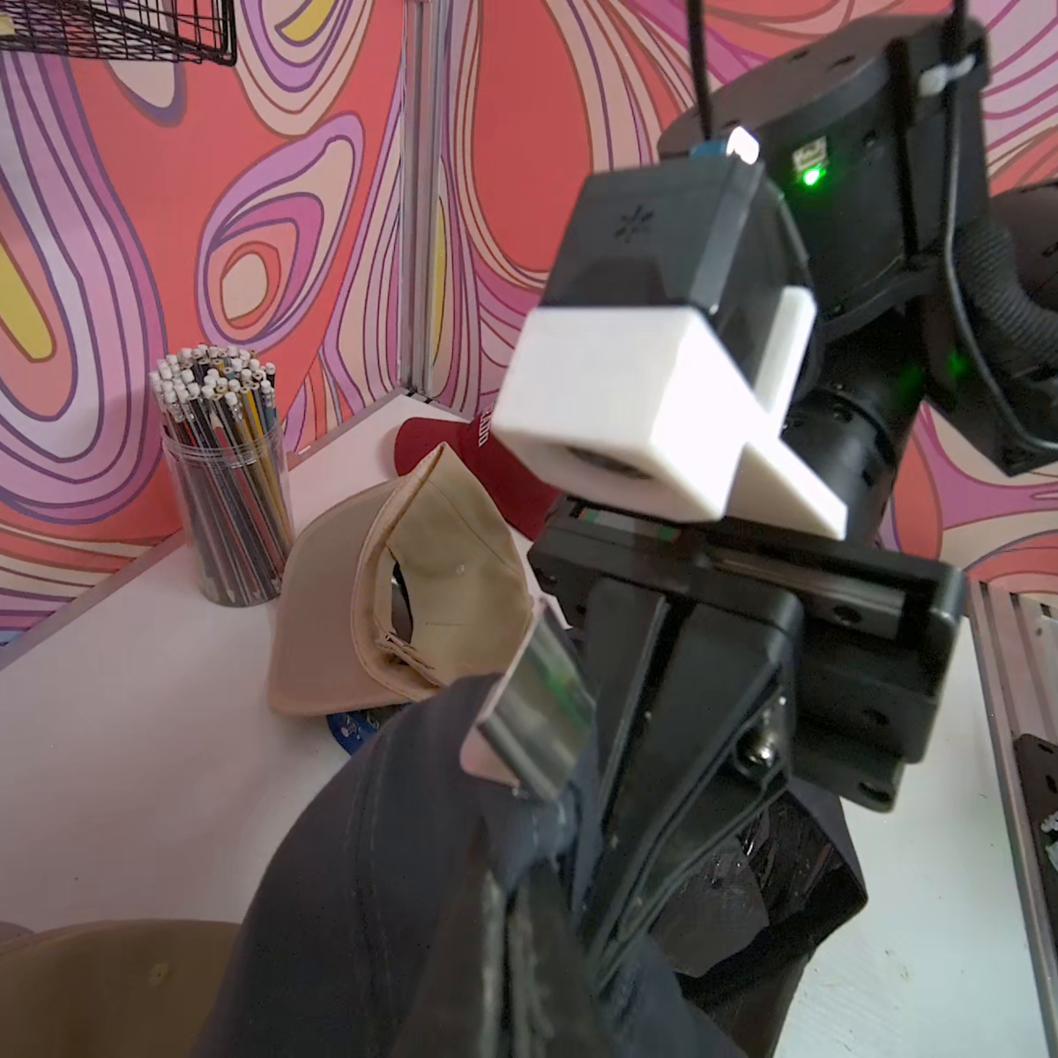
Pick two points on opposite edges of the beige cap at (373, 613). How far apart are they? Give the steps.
Actual size ≈ 22.4 cm
Edges: (270, 674), (511, 534)
Size in the image = √((511 - 270)² + (674 - 534)²) = 279 px
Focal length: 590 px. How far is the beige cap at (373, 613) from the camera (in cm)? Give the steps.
Distance = focal length · actual size / size in the image = 590 · 22.4 / 279 = 47.4 cm
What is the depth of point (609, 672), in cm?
13.5
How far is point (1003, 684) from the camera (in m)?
0.537
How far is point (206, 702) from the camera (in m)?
0.441
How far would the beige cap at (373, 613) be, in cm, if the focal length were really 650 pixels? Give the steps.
Distance = focal length · actual size / size in the image = 650 · 22.4 / 279 = 52.2 cm
